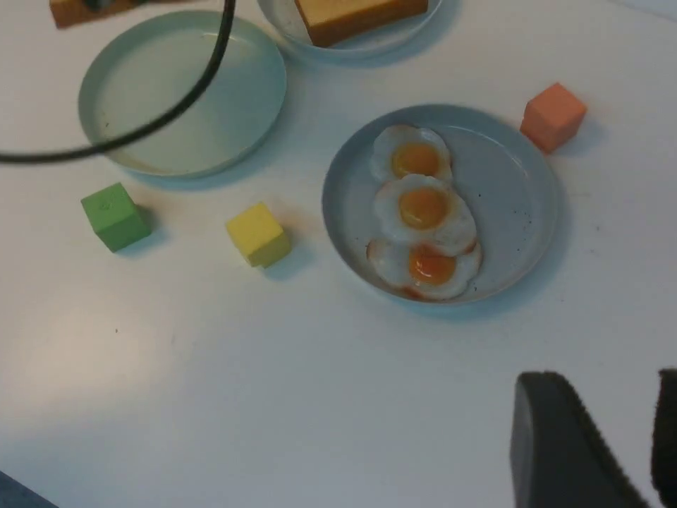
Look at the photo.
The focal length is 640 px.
1. Tell me the distance from the camera to the surface at (454,73). A rough figure will do. Reply in plain English.
The camera is separated from the surface at (454,73) by 59 centimeters.
2. Estimate the camera's range to the surface at (289,70). A rough figure will do. Reply in plain English.
The estimated depth of the surface at (289,70) from the camera is 61 centimeters.
3. How far back from the lens is the surface at (434,132)? A rough figure will do. Reply in plain English.
The surface at (434,132) has a depth from the camera of 55 centimeters.
4. For this image, is the camera closer to the surface at (180,82) or not, when compared with the surface at (265,253)? Return a boolean.
False
5. Say whether the surface at (132,455) is located less than 32 centimeters from the camera that shot this. Return a boolean.
False
6. Camera-to-surface at (418,77) range? A rough figure will do. Reply in plain English.
The surface at (418,77) is at a depth of 59 centimeters.
7. What's the straight distance from the surface at (180,82) over to the surface at (434,132)? A rough figure will do. Reply in plain English.
Straight-line distance, the surface at (180,82) to the surface at (434,132): 24 centimeters.
